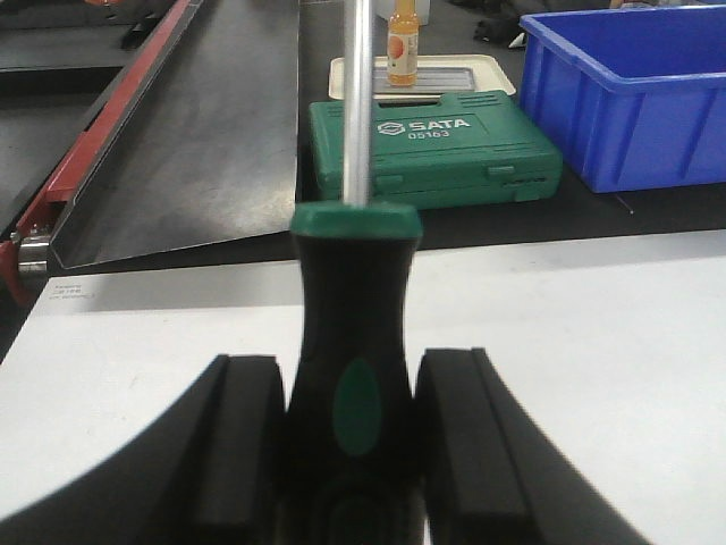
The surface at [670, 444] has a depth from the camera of 529 millimeters.
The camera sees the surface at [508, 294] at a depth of 709 millimeters.
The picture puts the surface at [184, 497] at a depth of 75 millimeters.
